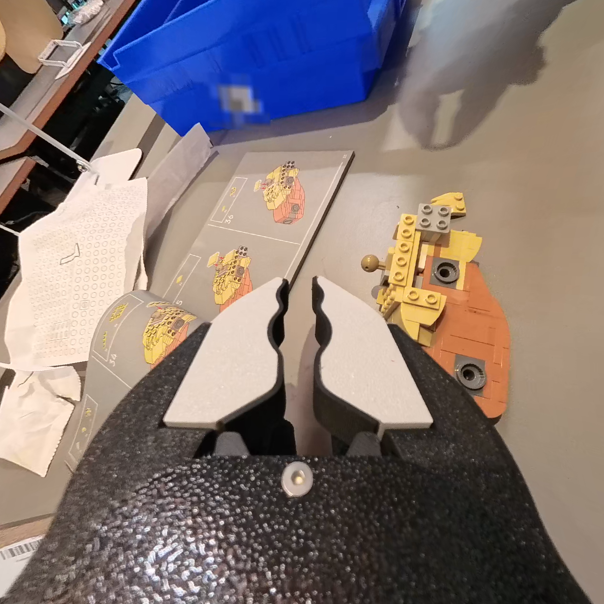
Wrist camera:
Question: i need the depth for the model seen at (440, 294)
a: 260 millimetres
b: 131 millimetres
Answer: b

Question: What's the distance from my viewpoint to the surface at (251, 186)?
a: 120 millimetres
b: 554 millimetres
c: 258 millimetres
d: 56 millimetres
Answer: c

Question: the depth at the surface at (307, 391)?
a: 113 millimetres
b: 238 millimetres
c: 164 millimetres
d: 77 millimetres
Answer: c

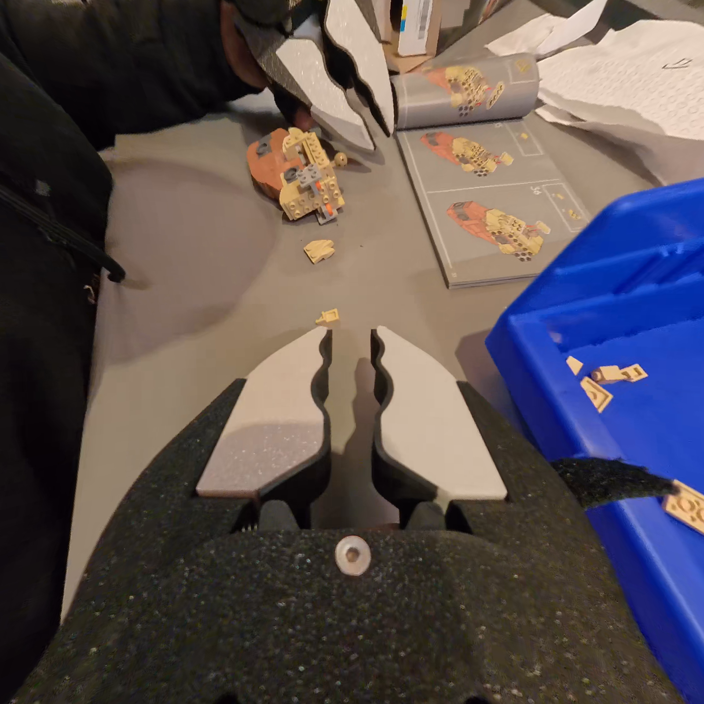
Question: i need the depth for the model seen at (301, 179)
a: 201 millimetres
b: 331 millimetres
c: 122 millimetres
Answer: a

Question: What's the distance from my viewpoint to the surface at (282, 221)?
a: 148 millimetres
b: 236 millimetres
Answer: b

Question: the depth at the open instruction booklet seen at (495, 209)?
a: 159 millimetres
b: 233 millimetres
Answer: b

